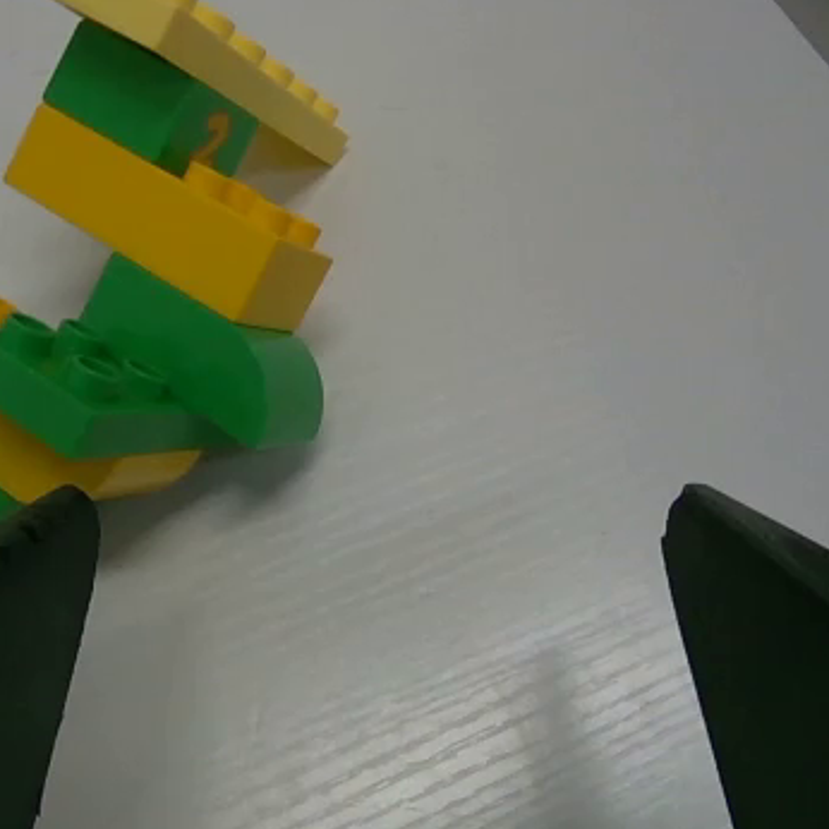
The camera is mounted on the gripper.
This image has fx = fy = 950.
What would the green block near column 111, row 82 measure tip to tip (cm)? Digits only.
4.4
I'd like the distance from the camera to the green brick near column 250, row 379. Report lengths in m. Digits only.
0.188
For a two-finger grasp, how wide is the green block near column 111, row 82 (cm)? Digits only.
1.9
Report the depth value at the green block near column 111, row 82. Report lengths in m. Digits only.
0.198
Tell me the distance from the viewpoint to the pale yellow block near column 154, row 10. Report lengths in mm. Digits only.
179
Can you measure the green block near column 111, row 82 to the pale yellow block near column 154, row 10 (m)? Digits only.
0.024
